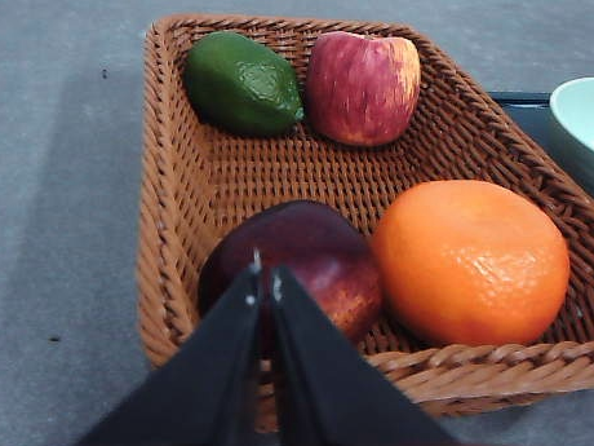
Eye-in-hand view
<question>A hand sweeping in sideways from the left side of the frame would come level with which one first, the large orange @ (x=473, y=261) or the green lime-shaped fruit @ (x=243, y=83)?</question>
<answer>the green lime-shaped fruit</answer>
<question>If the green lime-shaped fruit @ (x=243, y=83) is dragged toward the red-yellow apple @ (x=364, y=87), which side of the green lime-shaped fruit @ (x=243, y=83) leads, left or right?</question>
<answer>right</answer>
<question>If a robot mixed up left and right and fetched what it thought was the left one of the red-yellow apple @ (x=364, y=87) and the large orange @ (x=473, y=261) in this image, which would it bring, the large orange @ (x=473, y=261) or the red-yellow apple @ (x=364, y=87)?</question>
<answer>the large orange</answer>
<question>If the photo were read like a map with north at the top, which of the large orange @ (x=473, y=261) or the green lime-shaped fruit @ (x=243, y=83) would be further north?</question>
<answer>the green lime-shaped fruit</answer>
